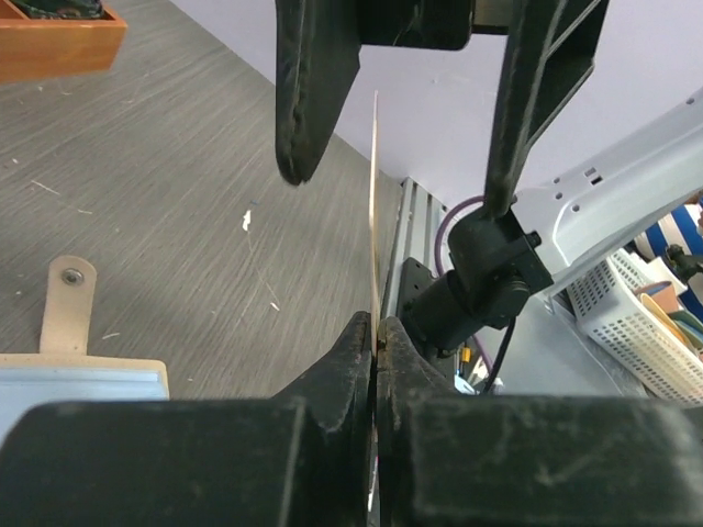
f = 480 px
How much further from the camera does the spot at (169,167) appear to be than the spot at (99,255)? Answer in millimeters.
93 mm

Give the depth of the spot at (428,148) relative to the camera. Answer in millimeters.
682 mm

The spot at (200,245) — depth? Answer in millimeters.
367 mm

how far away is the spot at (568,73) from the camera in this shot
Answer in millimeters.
147 mm

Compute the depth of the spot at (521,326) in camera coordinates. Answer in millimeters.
629 mm

